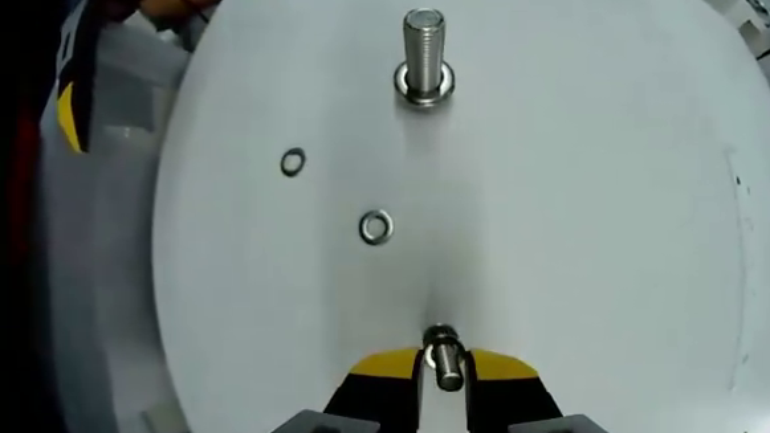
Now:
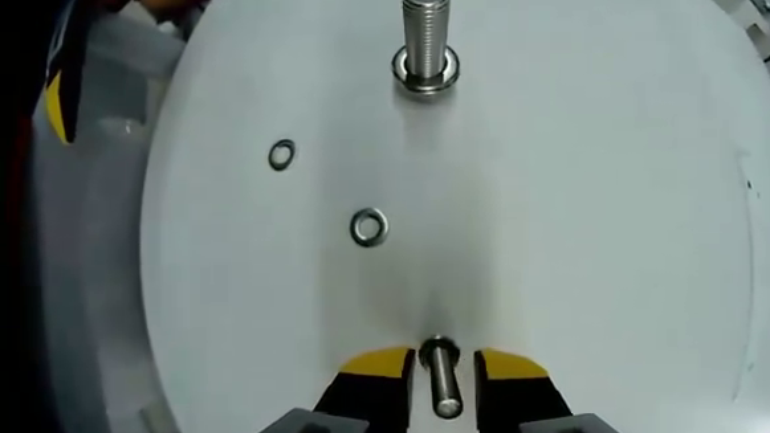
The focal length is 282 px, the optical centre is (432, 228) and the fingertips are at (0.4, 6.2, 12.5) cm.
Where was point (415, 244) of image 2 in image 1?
[419, 243]
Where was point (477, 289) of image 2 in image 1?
[474, 287]
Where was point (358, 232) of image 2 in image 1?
[366, 232]
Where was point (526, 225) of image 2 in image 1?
[518, 225]
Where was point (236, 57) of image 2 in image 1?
[240, 66]
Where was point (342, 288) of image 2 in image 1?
[351, 286]
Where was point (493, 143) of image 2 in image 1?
[487, 149]
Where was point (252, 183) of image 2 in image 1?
[263, 188]
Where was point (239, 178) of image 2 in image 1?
[250, 183]
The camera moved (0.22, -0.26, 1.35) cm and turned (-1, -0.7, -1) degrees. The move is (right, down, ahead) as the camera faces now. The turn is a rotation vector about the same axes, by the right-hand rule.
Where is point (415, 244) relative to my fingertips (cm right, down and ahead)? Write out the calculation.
Same point in image 1: (419, 243)
Lens distortion: small
Corrected for the turn = (419, 243) rotated by (1, 0.7, 1) degrees = (422, 238)
Shift in x = 422 − 415 = 7 px, too small to triangulate
Depth ≈ 13.9 cm
Right of the camera = (x − centre x) × depth / focal length = (415 − 432) × 13.9 / 282 = -0.8 cm
Down from the camera = (y − centre y) × depth / focal length = (244 − 228) × 13.9 / 282 = 0.8 cm
Offset = (right, down, depth) − fingertips = (-0.8, 0.8, 13.9) − (0.4, 6.2, 12.5) = (-1.2, -5.4, 1.4) cm
If I closed now, would that point be between the fingertips? no
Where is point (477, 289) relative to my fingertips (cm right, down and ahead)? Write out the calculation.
Same point in image 1: (474, 287)
Lens distortion: small
Corrected for the turn = (474, 287) rotated by (1, 0.7, 1) degrees = (476, 283)
Shift in y = 283 − 289 = -6 px, too small to triangulate
Depth ≈ 13.7 cm
Right of the camera = (x − centre x) × depth / focal length = (477 − 432) × 13.7 / 282 = 2.2 cm
Down from the camera = (y − centre y) × depth / focal length = (289 − 228) × 13.7 / 282 = 3.0 cm
Offset = (right, down, depth) − fingertips = (2.2, 3.0, 13.7) − (0.4, 6.2, 12.5) = (1.8, -3.2, 1.2) cm
If I closed now, would that point be between the fingertips? no
